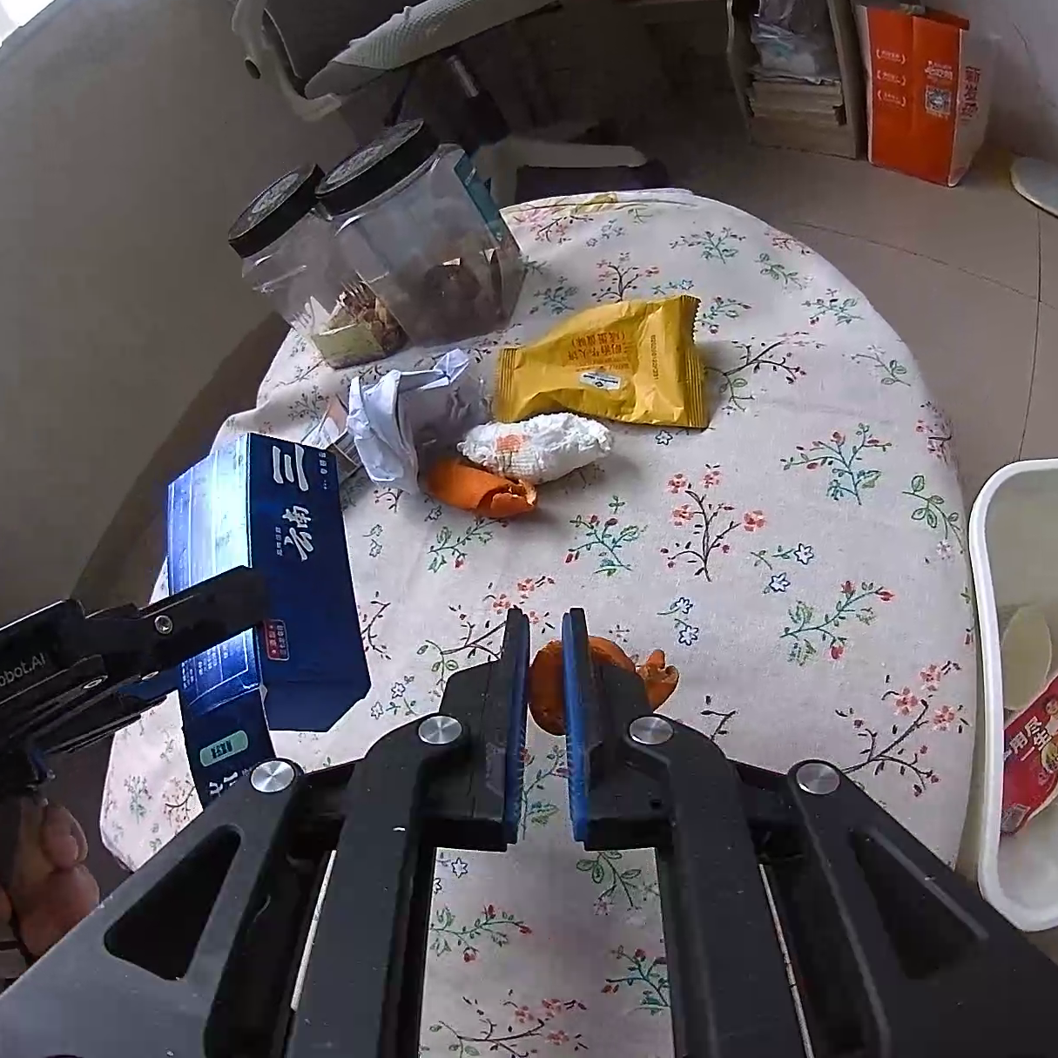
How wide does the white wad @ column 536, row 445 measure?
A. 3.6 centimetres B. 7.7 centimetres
A
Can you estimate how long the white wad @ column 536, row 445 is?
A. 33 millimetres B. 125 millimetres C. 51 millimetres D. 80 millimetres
D
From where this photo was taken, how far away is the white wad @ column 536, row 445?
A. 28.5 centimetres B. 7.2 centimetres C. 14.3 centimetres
A
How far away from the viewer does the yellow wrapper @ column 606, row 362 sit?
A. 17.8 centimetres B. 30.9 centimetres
B
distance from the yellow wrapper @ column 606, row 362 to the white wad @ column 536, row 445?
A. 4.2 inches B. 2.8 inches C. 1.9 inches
B
